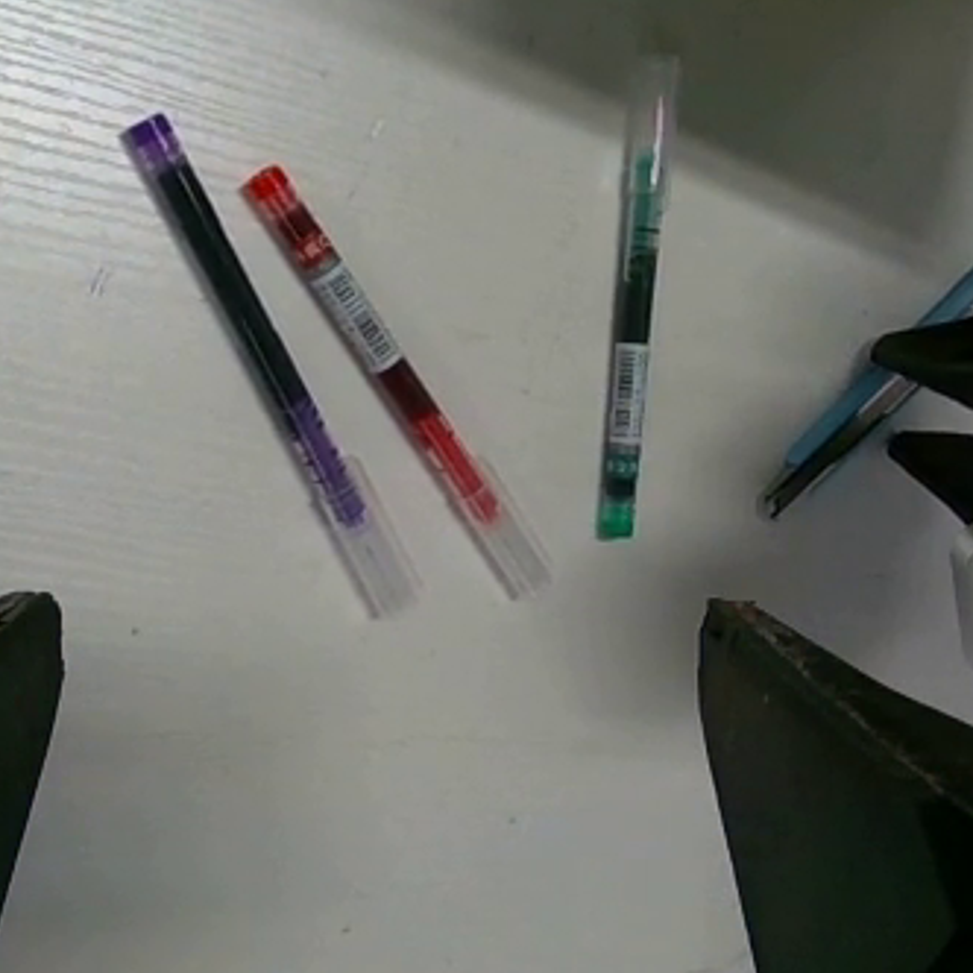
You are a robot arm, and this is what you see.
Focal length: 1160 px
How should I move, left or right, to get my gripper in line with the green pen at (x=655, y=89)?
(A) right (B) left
A
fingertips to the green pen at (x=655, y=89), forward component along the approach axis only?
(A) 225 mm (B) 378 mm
A
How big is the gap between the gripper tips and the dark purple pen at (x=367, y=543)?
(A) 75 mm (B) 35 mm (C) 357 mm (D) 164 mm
D
